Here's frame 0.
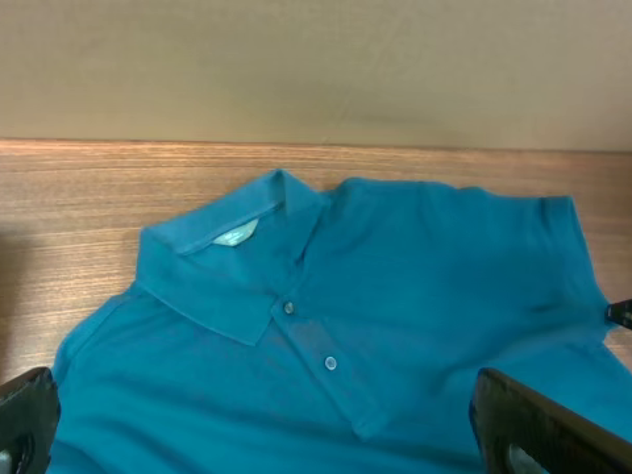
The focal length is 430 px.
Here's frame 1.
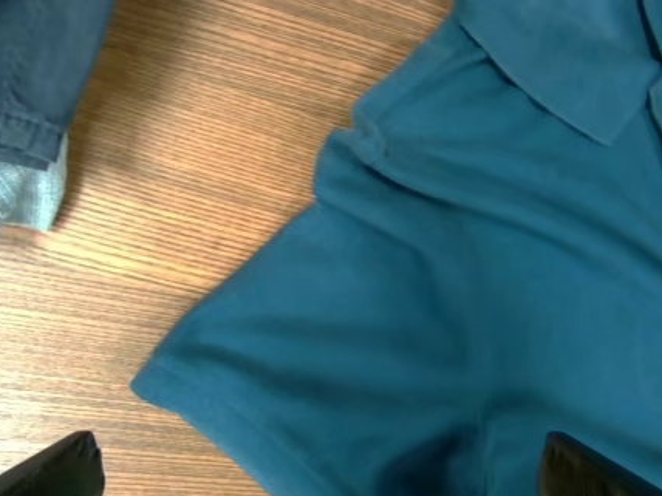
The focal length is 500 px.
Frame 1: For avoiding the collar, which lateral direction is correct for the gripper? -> Left
